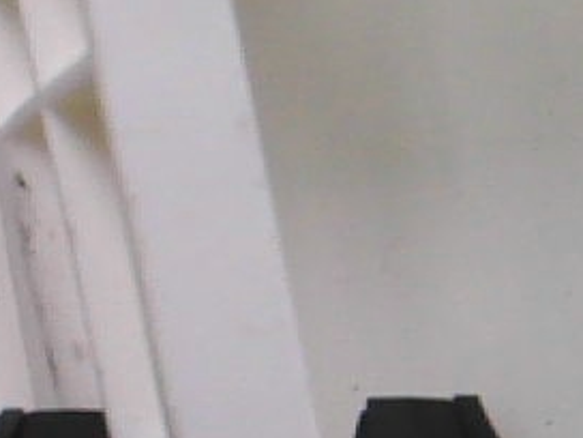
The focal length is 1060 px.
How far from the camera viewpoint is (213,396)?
3.78 inches

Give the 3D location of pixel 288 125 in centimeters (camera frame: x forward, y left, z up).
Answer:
(36.0, 0.1, 3.2)

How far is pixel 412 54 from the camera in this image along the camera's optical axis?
1.230ft

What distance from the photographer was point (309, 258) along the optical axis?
0.360 meters

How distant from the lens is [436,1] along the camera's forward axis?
38.1cm

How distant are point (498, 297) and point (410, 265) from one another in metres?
0.038

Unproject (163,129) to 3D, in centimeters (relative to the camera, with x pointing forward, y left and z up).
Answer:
(10.1, 1.2, 0.9)

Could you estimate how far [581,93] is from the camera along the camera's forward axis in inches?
16.02

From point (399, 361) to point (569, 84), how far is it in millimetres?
127

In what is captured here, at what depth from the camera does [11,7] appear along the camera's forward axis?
15.1cm

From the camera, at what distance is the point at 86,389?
13.5 cm

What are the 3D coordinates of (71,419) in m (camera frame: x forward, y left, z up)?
(0.108, 0.022, -0.021)

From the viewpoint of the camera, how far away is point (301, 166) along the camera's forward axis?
359 mm

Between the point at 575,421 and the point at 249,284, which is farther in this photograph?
the point at 575,421

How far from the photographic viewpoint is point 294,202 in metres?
0.358

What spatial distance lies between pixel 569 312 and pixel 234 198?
1.035 ft

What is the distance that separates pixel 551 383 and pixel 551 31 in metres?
0.131

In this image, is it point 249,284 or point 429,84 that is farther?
point 429,84

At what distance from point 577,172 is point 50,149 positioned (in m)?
0.304

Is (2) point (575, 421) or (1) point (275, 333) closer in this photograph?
(1) point (275, 333)

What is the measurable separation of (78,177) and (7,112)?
0.026 metres
